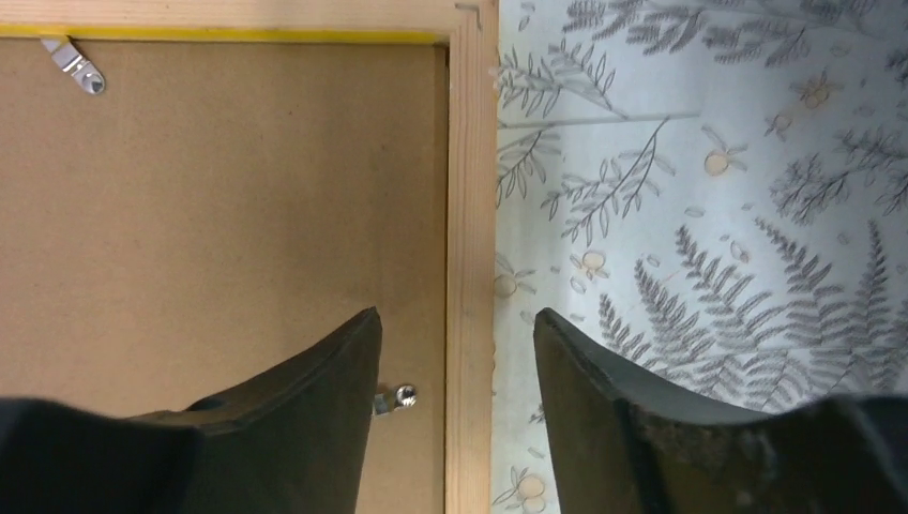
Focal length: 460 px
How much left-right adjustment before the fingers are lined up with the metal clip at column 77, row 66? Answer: About 120 mm left, I think.
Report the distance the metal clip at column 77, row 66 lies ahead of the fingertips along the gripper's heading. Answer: 59 mm in the pointing direction.
